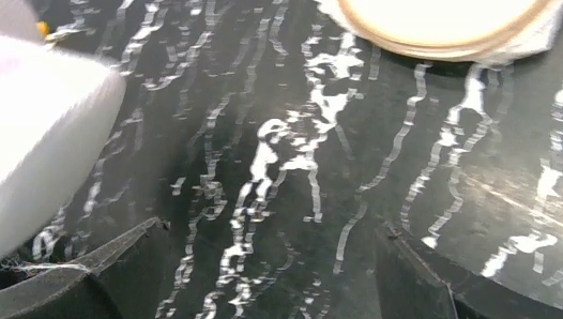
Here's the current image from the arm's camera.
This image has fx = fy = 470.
1. camera to the spot at x=238, y=239 distance pls
[1] 23 cm
[2] 36 cm
2
2. Work out how far the spot at x=319, y=84 is from the camera's viewpoint.
[1] 36 cm
[2] 69 cm
1
3. Tell which is farther away: the spot at x=44, y=168 or the spot at x=496, y=103.
[1] the spot at x=44, y=168
[2] the spot at x=496, y=103
2
4. Distance of the spot at x=63, y=307 from the lens?
[1] 2 cm
[2] 8 cm
[3] 4 cm
2
5. Distance between the spot at x=496, y=103 and the spot at x=63, y=307 please
[1] 28 cm
[2] 6 cm
[3] 17 cm
[4] 10 cm
1
6. Compared with the spot at x=338, y=226, is the spot at x=87, y=82 closer to the camera?
[1] No
[2] Yes
2
7. Give an estimate of the distance between the spot at x=87, y=82 and the spot at x=238, y=239.
[1] 17 cm
[2] 2 cm
[3] 4 cm
[4] 8 cm
1
